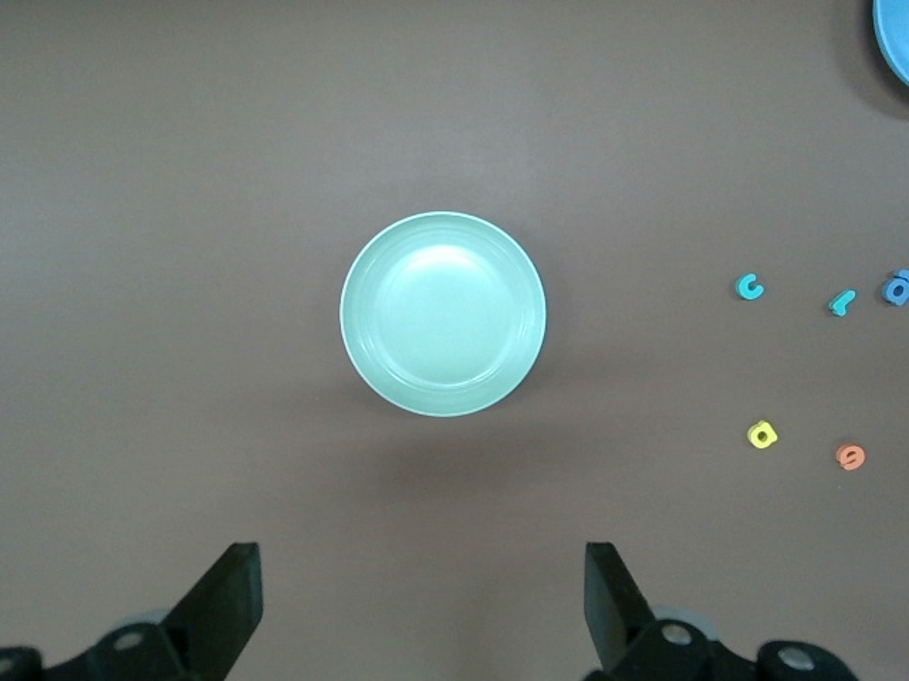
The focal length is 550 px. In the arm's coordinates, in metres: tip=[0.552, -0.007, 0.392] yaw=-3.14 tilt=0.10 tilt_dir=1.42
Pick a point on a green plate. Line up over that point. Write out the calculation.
Green plate: pixel (443, 301)
Where the gripper would land: (454, 337)
Gap right in the picture ≈ -0.010 m
Gap up in the picture ≈ 0.035 m
Picture right, in the arm's axes = (cos(yaw), sin(yaw)) = (cos(-3.14), sin(-3.14)) = (-1.000, -0.002)
Picture up, in the arm's axes = (-sin(yaw), cos(yaw)) = (0.002, -1.000)
Move = gap right * picture right + gap up * picture up = -0.010 * (-1.000, -0.002) + 0.035 * (0.002, -1.000) = (0.010, -0.035) m
New position = tip + move = (0.552, -0.007) + (0.010, -0.035) = (0.562, -0.042) m
Length of the move = sqrt(0.010^2 + (-0.035)^2) = 0.036 m
Already lined up (within 0.02 m)? 0.036 >= 0.02, so no
